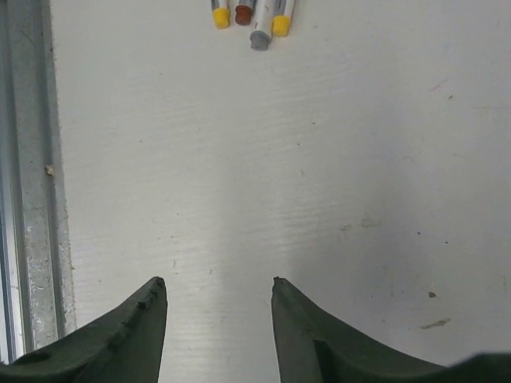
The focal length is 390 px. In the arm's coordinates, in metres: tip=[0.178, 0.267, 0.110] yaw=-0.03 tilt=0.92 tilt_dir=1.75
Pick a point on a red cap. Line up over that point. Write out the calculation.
Red cap: pixel (243, 14)
Where the gripper would land: (260, 271)
Error right in the picture ~ -0.010 m
Error up in the picture ~ 0.158 m
Picture right, in the arm's axes = (cos(yaw), sin(yaw)) = (cos(-0.03), sin(-0.03)) = (1.000, -0.030)
Picture up, in the arm's axes = (-sin(yaw), cos(yaw)) = (0.030, 1.000)
Move = error right * picture right + error up * picture up = -0.010 * (1.000, -0.030) + 0.158 * (0.030, 1.000) = (-0.005, 0.158) m
Target = tip + move = (0.178, 0.267) + (-0.005, 0.158) = (0.173, 0.425) m
Length of the move = sqrt((-0.005)**2 + 0.158**2) = 0.158 m
Lined up before moving (within 0.02 m)? 0.158 >= 0.02, so no
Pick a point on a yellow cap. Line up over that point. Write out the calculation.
Yellow cap: pixel (220, 14)
Where the gripper would land: (260, 271)
Error right in the picture ~ -0.024 m
Error up in the picture ~ 0.159 m
Picture right, in the arm's axes = (cos(yaw), sin(yaw)) = (cos(-0.03), sin(-0.03)) = (1.000, -0.030)
Picture up, in the arm's axes = (-sin(yaw), cos(yaw)) = (0.030, 1.000)
Move = error right * picture right + error up * picture up = -0.024 * (1.000, -0.030) + 0.159 * (0.030, 1.000) = (-0.019, 0.160) m
Target = tip + move = (0.178, 0.267) + (-0.019, 0.160) = (0.159, 0.427) m
Length of the move = sqrt((-0.019)**2 + 0.160**2) = 0.161 m
Lined up before moving (within 0.02 m)? 0.161 >= 0.02, so no
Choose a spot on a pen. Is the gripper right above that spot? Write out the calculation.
Pen: pixel (282, 20)
Where the gripper would land: (260, 271)
Error right in the picture ~ 0.014 m
Error up in the picture ~ 0.151 m
Picture right, in the arm's axes = (cos(yaw), sin(yaw)) = (cos(-0.03), sin(-0.03)) = (1.000, -0.030)
Picture up, in the arm's axes = (-sin(yaw), cos(yaw)) = (0.030, 1.000)
Move = error right * picture right + error up * picture up = 0.014 * (1.000, -0.030) + 0.151 * (0.030, 1.000) = (0.019, 0.151) m
Target = tip + move = (0.178, 0.267) + (0.019, 0.151) = (0.197, 0.418) m
Length of the move = sqrt(0.019**2 + 0.151**2) = 0.152 m
Lined up (within 0.02 m)? 0.152 >= 0.02, so no
